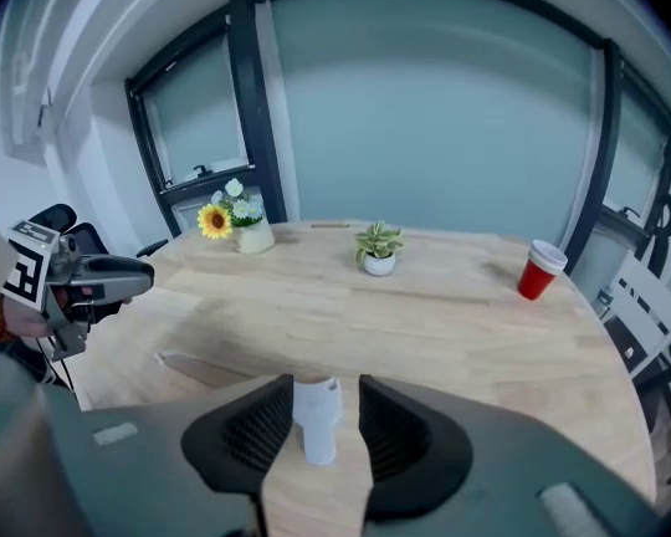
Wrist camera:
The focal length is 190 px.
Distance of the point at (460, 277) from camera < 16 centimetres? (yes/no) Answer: No.
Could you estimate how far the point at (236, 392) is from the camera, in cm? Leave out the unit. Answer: 6.7
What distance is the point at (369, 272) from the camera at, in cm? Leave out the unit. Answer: 36.8
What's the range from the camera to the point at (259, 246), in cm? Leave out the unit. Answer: 45.4
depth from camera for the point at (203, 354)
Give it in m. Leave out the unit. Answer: 0.228
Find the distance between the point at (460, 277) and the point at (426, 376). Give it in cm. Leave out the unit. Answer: 23.0
